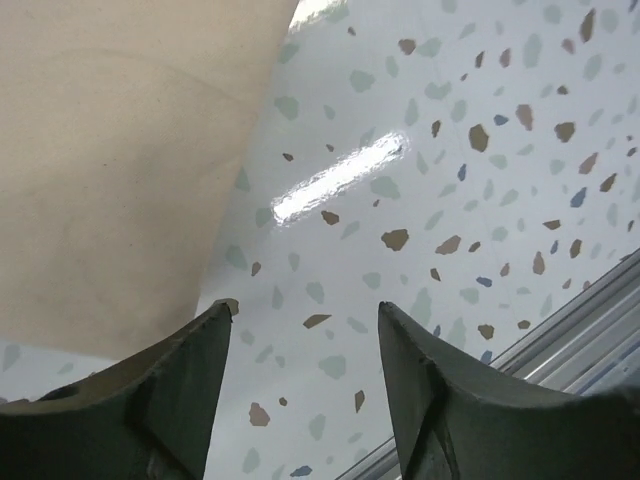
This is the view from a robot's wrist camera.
which nearer the spot at pixel (x=136, y=393) or the spot at pixel (x=35, y=335) = spot at pixel (x=136, y=393)
Distance (the spot at pixel (x=136, y=393), the spot at pixel (x=35, y=335)) (cm) = 16.6
closest to lens, the spot at pixel (x=278, y=190) or the spot at pixel (x=227, y=463) = spot at pixel (x=278, y=190)
less depth (the spot at pixel (x=328, y=444) vs the spot at pixel (x=341, y=128)) = spot at pixel (x=341, y=128)
distance between the spot at pixel (x=278, y=190) and the spot at pixel (x=328, y=444) (cm) = 18.7
line length the spot at pixel (x=227, y=463) to the spot at pixel (x=423, y=291) (cm) = 17.4
the spot at pixel (x=423, y=291) depth (cm) = 27.3
